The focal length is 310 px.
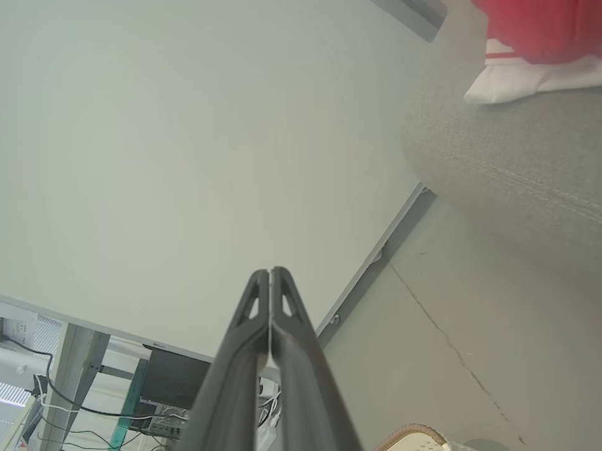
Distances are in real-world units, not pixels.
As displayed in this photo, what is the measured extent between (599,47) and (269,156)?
566 mm

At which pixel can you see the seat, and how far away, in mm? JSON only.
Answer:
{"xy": [544, 156], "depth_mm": 220}

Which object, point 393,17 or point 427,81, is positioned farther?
point 393,17

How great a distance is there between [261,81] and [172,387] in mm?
1436

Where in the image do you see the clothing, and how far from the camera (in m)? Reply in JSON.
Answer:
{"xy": [557, 31], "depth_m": 0.187}

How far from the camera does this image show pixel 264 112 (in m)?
0.646

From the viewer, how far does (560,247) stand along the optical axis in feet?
0.775

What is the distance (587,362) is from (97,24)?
928 mm

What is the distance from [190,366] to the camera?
1629 millimetres

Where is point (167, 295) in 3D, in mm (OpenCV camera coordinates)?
(-344, 181, 761)

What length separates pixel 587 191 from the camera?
0.191m

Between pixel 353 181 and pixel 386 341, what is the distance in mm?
397

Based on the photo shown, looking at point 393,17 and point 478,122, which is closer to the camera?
point 478,122

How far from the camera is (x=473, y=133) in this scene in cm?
29.0

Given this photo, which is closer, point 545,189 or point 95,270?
point 545,189

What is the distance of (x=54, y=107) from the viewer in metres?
0.532

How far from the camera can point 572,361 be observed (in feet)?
1.454

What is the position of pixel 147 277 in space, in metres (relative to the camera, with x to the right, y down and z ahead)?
(-0.382, 0.130, 0.728)

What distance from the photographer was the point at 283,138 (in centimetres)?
67.5
